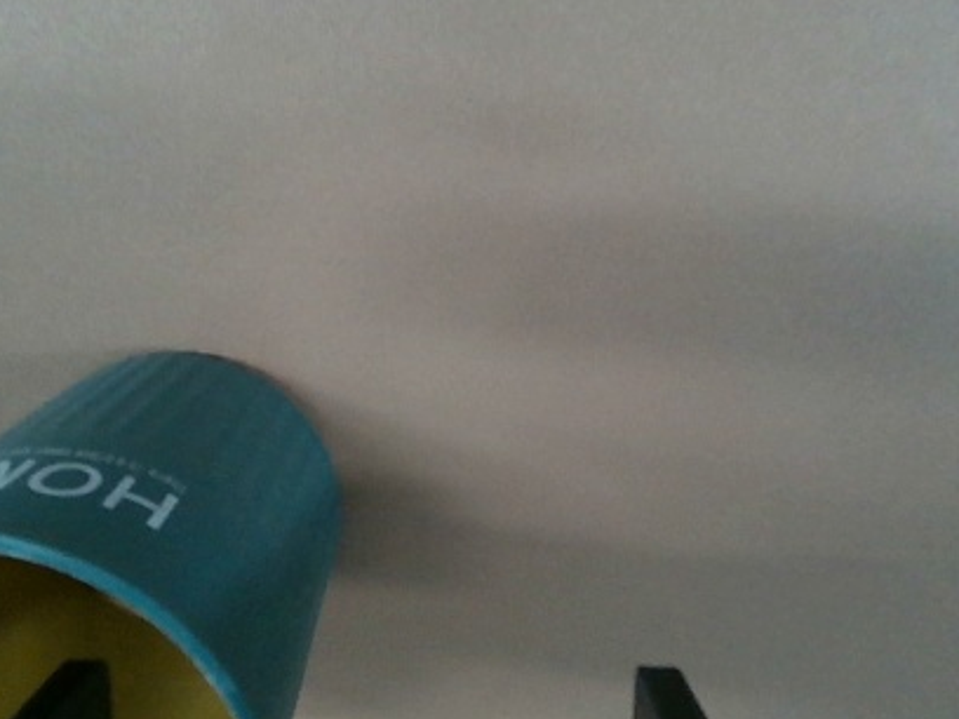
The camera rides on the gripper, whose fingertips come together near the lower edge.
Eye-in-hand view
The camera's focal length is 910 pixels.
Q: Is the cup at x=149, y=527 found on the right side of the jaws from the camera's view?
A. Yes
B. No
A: B.
